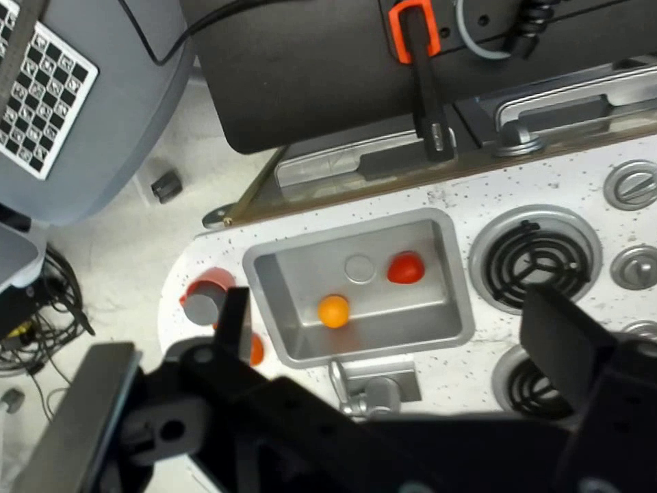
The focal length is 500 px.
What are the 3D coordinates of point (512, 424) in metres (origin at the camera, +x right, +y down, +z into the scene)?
(0.035, 0.034, 0.098)

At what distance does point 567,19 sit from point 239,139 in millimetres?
247

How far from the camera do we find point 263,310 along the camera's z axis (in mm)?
626

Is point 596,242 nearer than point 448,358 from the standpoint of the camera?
Yes

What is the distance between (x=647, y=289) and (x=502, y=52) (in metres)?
0.298

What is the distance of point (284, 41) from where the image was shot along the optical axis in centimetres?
36.7

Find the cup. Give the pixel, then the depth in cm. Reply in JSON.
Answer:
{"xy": [217, 276], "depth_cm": 61.4}

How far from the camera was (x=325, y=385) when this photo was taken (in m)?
0.663

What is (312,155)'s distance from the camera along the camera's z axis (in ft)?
2.253

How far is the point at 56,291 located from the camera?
139.9cm

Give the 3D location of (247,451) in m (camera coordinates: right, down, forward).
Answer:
(-0.015, 0.039, 0.095)

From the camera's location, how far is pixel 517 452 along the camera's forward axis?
90 millimetres

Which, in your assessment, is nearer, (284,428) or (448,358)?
(284,428)

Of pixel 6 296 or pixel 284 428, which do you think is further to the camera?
pixel 6 296

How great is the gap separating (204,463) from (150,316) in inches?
57.67

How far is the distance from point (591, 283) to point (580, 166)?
117 mm

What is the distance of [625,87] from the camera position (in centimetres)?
52.9

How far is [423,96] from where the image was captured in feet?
1.142
